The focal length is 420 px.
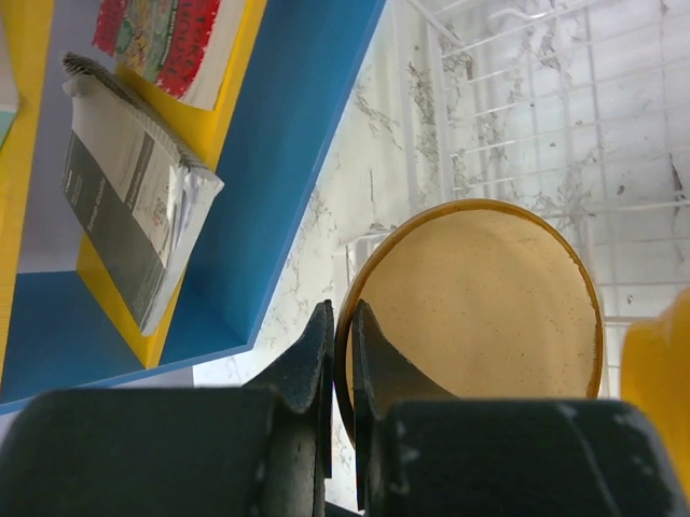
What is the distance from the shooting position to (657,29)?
284 mm

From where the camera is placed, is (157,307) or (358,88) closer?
(157,307)

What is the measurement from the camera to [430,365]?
0.170 m

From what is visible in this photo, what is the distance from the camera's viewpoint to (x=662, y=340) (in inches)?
5.50

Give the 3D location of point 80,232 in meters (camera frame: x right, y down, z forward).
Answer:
(-0.345, -0.035, 0.533)

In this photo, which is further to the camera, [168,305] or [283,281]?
[283,281]

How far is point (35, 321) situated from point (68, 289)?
6.9cm

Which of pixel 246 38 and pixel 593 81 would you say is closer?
pixel 593 81

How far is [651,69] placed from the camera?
0.940ft

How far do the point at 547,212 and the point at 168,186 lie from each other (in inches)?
11.93

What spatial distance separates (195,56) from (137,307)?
0.241 m

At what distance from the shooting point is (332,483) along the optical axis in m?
0.063

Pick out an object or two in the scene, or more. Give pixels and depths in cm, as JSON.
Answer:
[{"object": "cream bowl", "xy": [485, 312], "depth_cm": 17.3}, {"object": "orange bowl", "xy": [660, 377], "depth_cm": 13.3}]

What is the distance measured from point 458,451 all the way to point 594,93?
35.3 centimetres

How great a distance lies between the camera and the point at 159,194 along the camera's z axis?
381 mm

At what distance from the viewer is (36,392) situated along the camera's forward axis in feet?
1.183

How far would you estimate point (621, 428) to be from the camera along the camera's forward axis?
0.032m

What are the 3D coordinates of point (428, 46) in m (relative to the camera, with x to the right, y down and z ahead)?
(0.071, -0.195, 0.385)
